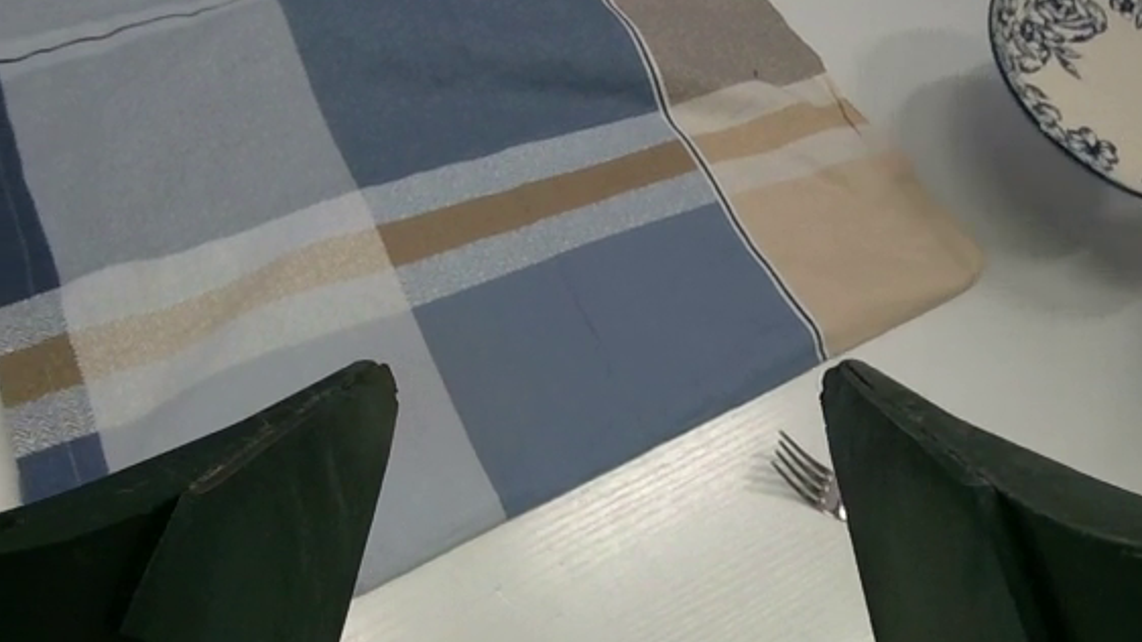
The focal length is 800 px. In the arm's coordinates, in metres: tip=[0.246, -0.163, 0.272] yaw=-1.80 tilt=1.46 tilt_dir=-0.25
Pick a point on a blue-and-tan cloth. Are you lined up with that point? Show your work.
Blue-and-tan cloth: at (433, 189)
Going straight down, the gripper lands at: (493, 614)
Gap right in the picture ≈ -0.057 m
Gap up in the picture ≈ 0.225 m
Picture right, in the arm's axes = (cos(yaw), sin(yaw)) = (cos(-1.80), sin(-1.80)) = (-0.227, -0.974)
Picture up, in the arm's axes = (-sin(yaw), cos(yaw)) = (0.974, -0.227)
Move = gap right × picture right + gap up × picture up = -0.057 × (-0.227, -0.974) + 0.225 × (0.974, -0.227) = (0.232, 0.004) m
Goal = tip + move = (0.246, -0.163) + (0.232, 0.004) = (0.478, -0.159) m
Length of the move = √(0.232² + 0.004²) = 0.232 m
Lined up (within 0.02 m)? 0.232 ≥ 0.02, so no
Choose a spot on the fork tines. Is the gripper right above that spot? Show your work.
Fork tines: at (801, 476)
Going straight down, the gripper lands at: (493, 614)
Gap right in the picture ≈ 0.160 m
Gap up in the picture ≈ 0.076 m
Picture right, in the arm's axes = (cos(yaw), sin(yaw)) = (cos(-1.80), sin(-1.80)) = (-0.227, -0.974)
Picture up, in the arm's axes = (-sin(yaw), cos(yaw)) = (0.974, -0.227)
Move = gap right × picture right + gap up × picture up = 0.160 × (-0.227, -0.974) + 0.076 × (0.974, -0.227) = (0.038, -0.173) m
Goal = tip + move = (0.246, -0.163) + (0.038, -0.173) = (0.284, -0.336) m
Length of the move = √(0.038² + (-0.173)²) = 0.177 m
Lined up (within 0.02 m)? 0.177 ≥ 0.02, so no
